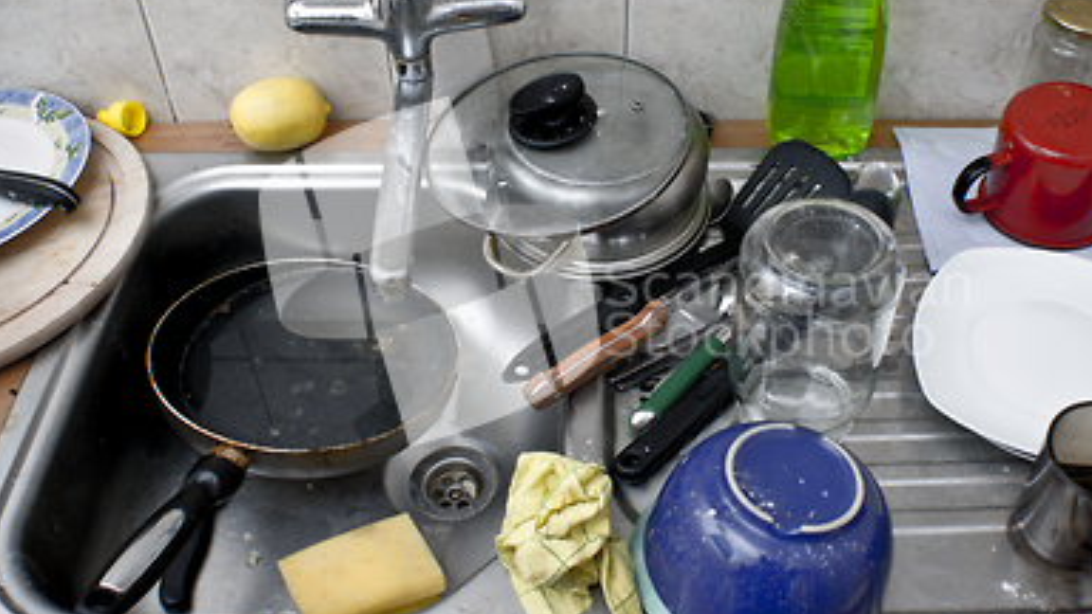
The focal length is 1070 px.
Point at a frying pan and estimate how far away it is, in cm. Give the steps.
Position in the image: (280, 396)
Edge pixels: (75, 609), (416, 291)
Span in pixels = √((416 - 75)² + (609 - 291)²) = 466 px
True span ≈ 36.3 cm
Depth = focal length × true span / span in pixels = 1070 × 36.3 / 466 = 83.3 cm
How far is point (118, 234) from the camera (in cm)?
83.2
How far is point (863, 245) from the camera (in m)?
0.718
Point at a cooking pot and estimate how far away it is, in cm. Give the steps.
Position in the image: (575, 166)
Edge pixels: (430, 146), (706, 186)
Span in pixels = √((706 - 430)² + (186 - 146)²) = 279 px
True span ≈ 20.5 cm
Depth = focal length × true span / span in pixels = 1070 × 20.5 / 279 = 78.6 cm
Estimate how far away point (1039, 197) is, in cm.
81.5
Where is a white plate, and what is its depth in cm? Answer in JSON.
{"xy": [1050, 345], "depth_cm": 76.0}
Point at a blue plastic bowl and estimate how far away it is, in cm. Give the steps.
Position in the image: (766, 550)
Edge pixels: (644, 586), (888, 515)
Span in pixels = √((888 - 644)² + (586 - 515)²) = 254 px
True span ≈ 13.9 cm
Depth = focal length × true span / span in pixels = 1070 × 13.9 / 254 = 58.6 cm
